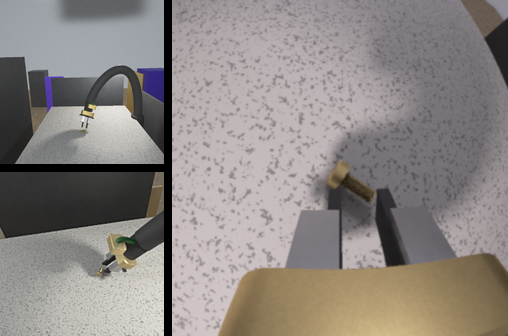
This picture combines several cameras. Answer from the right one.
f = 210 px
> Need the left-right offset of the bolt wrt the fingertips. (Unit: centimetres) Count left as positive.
0.5
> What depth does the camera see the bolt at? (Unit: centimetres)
14.0
